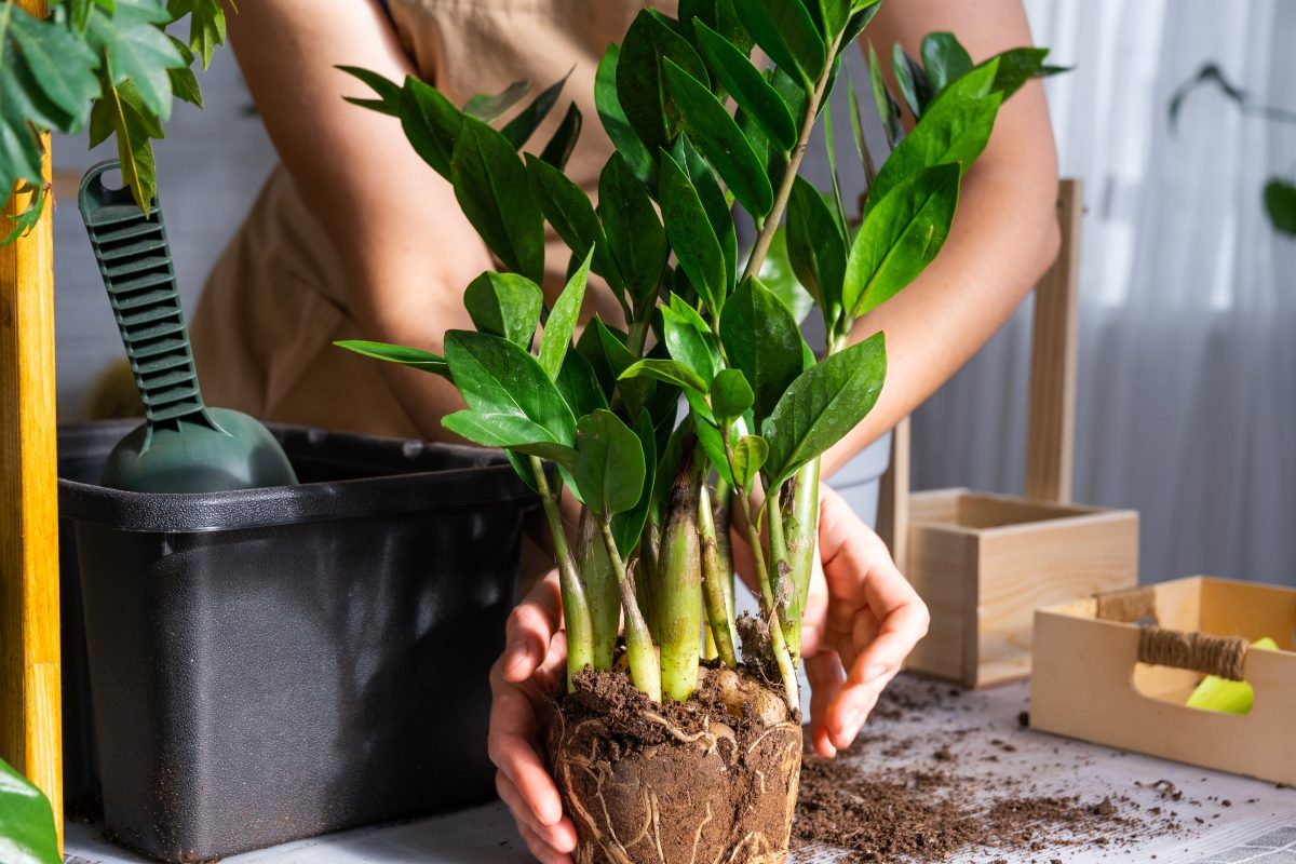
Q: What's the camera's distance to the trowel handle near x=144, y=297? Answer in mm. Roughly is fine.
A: 890 mm.
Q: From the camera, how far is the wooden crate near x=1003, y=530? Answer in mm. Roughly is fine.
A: 1317 mm.
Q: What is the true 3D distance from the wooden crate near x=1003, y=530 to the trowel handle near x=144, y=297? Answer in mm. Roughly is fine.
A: 654 mm.
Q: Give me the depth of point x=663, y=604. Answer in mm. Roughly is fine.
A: 852 mm.
